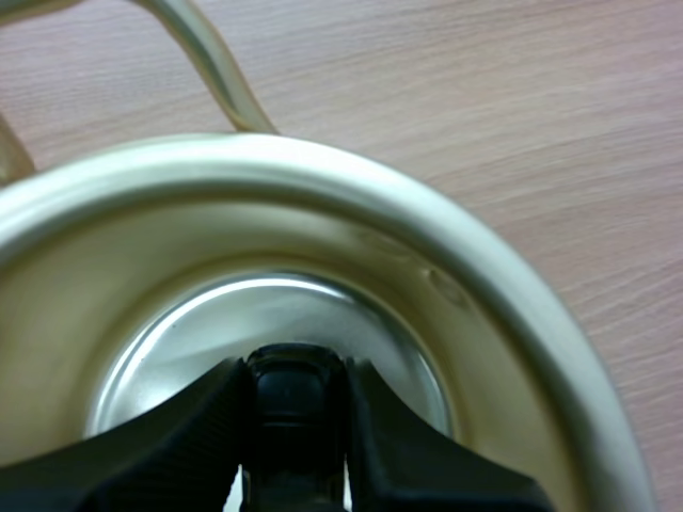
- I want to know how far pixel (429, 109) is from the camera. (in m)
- Pixel (429, 109) is at a depth of 0.15 metres.
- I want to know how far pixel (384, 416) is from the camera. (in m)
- Pixel (384, 416) is at a depth of 0.08 metres.
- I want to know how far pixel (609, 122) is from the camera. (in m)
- Pixel (609, 122) is at a depth of 0.15 metres.
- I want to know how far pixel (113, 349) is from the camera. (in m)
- Pixel (113, 349) is at a depth of 0.14 metres.
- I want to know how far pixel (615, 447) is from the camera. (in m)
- Pixel (615, 447) is at a depth of 0.08 metres.
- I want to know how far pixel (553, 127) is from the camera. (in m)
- Pixel (553, 127) is at a depth of 0.15 metres.
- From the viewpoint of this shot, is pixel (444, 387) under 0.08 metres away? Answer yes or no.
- No
